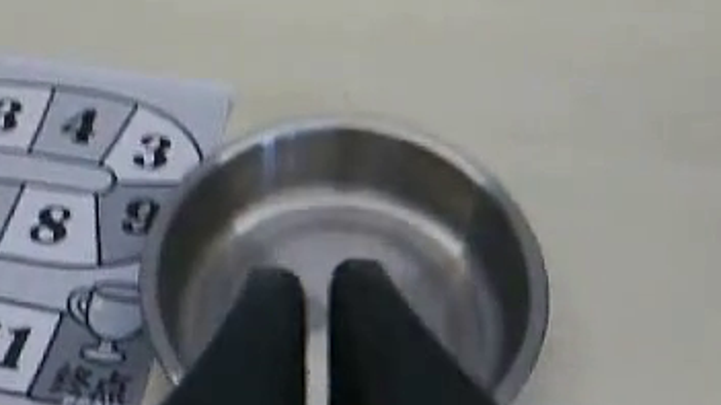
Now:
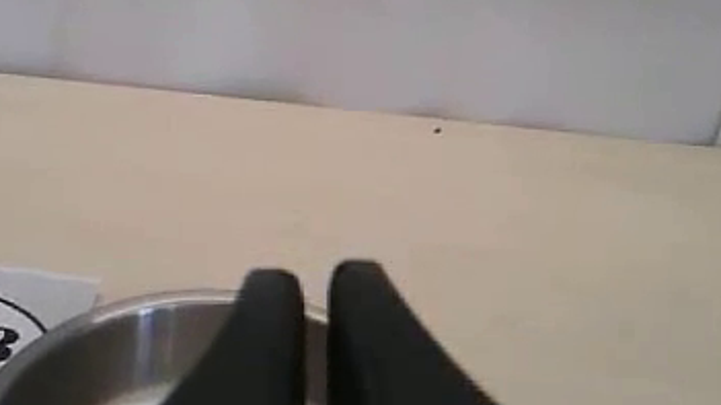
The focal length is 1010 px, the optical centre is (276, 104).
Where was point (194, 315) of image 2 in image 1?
[308, 139]
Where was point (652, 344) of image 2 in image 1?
out of view
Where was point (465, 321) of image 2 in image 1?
[553, 106]
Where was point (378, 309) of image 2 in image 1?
on the gripper
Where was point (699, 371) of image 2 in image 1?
out of view
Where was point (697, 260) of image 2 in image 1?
out of view
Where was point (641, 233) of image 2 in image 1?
out of view
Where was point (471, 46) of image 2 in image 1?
out of view
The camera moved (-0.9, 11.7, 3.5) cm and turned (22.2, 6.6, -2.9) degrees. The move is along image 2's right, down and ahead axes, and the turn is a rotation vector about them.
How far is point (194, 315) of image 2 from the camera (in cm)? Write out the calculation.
Match in image 1: (308, 139)
Lens distortion: small
With the camera's turn undone = (308, 139) rotated by (-22.2, -6.6, 2.9) degrees = (175, 557)
Disparity in y = 557 - 315 = 242 px
Pixels from centre = 557 - 104 = 453 px
Depth = (focal length * move down - pixels from centre * move ahead) / disparity = (1010 * 11.7 - 453 * 3.5) / 242 = (11817 - 1585.5) / 242 = 10231.5 / 242 = 42.3 cm
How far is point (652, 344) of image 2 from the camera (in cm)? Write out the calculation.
Match in image 1: out of view, so can't triangulate
Estimated depth: about 49.9 cm
